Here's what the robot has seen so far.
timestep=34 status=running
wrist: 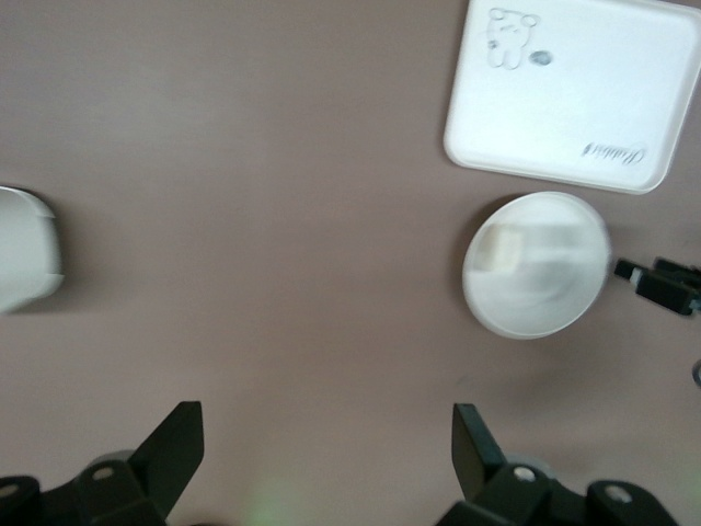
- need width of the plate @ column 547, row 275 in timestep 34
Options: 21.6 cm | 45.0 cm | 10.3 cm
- 21.6 cm
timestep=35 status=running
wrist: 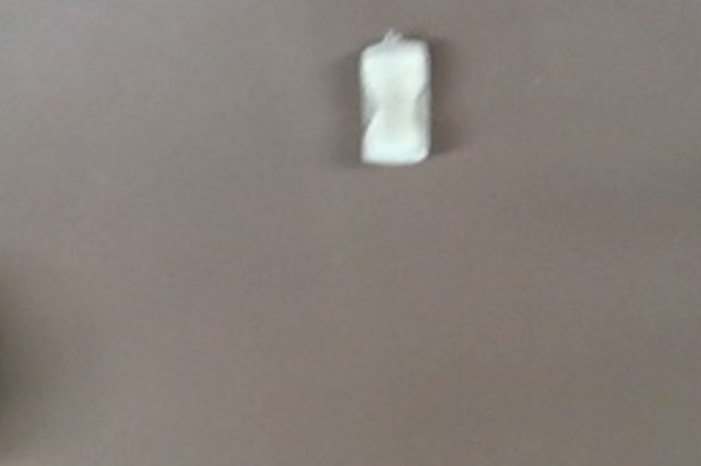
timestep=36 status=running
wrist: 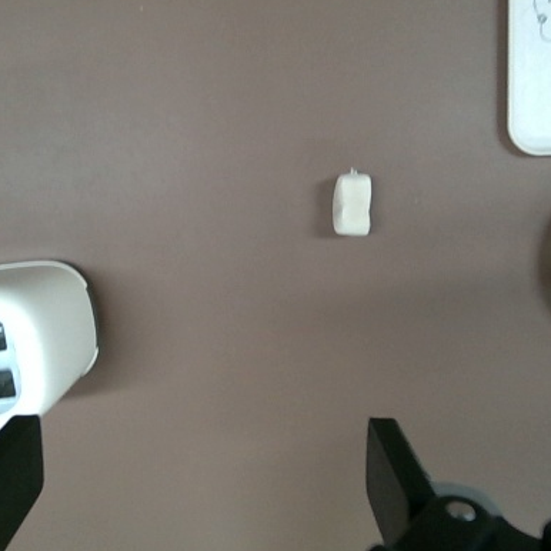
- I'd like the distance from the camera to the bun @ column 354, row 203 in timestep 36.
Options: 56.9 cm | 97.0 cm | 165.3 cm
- 56.9 cm
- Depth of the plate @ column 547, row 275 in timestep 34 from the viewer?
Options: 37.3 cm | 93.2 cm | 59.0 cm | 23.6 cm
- 59.0 cm
